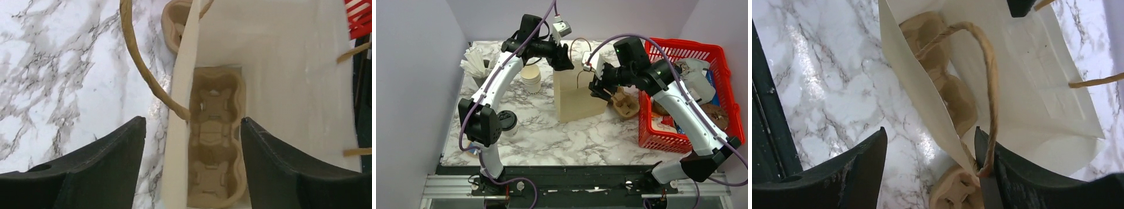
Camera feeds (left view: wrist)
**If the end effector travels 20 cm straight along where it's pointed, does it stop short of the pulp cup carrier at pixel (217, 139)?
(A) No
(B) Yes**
A

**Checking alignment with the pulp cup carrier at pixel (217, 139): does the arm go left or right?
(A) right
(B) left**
A

